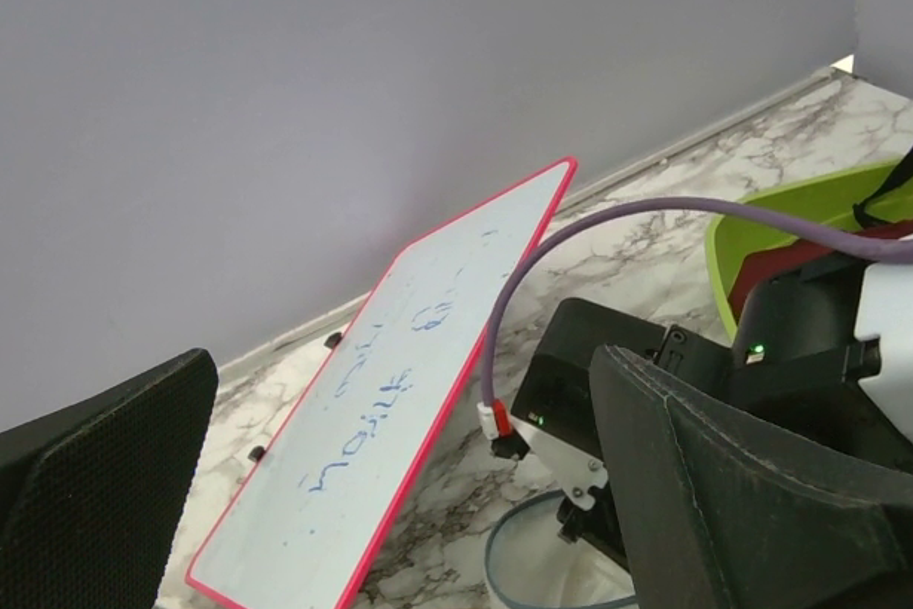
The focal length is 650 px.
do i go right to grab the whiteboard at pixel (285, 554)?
Nope
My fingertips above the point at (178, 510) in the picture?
Yep.
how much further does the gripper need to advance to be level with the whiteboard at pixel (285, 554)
Roughly 0.06 m ahead of the tips.
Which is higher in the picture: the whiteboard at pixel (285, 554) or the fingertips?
The fingertips are higher in the picture.
